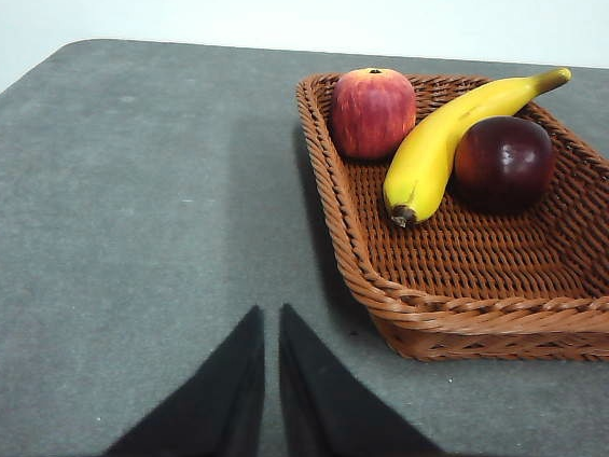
Operator: So that the arms' paths don't cross, which object should the left-hand arm in the image handle, the red apple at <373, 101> or the dark maroon round fruit at <504, 158>?
Robot: the red apple
Operator: Which direction, right or left, should a viewer glance to move from the red apple over to the dark maroon round fruit at <504, 158> in this picture?
Robot: right
Operator: In a NumPy image array indexed as img[row, col] with row 0 at the top, is the row index of the banana smaller than that of the red apple?
Robot: no
Operator: Trimming one side off the image so that the banana is cut out, which side goes, the right or left?
Robot: right
